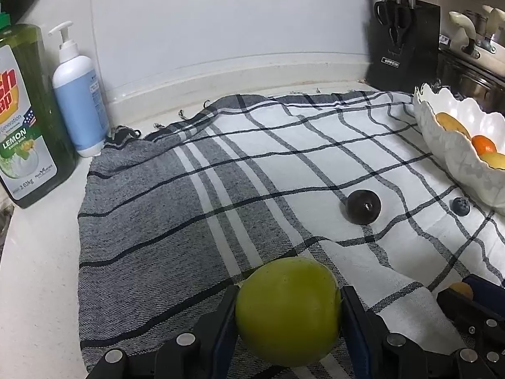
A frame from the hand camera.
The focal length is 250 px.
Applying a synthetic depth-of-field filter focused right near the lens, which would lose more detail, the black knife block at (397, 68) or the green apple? The black knife block.
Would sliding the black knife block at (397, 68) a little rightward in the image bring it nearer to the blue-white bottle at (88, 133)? No.
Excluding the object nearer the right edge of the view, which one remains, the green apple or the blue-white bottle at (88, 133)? The blue-white bottle.
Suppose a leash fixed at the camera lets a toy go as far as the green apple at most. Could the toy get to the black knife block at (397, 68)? No.
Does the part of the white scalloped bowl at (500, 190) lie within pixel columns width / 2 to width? Yes.
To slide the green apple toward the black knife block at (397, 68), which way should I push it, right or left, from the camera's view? Right.
